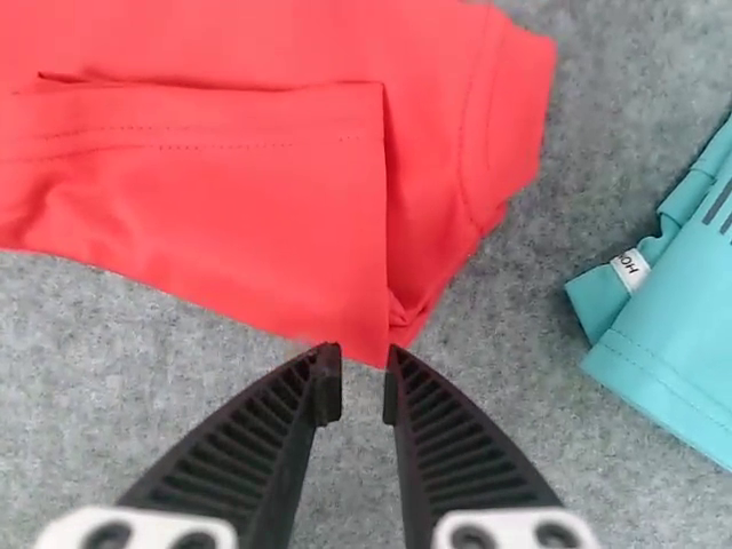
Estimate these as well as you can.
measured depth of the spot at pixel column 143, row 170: 149 millimetres
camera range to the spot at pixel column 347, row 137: 152 millimetres
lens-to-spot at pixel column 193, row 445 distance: 92 millimetres
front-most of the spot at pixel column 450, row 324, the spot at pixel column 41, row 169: The spot at pixel column 41, row 169
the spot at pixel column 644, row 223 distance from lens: 198 millimetres
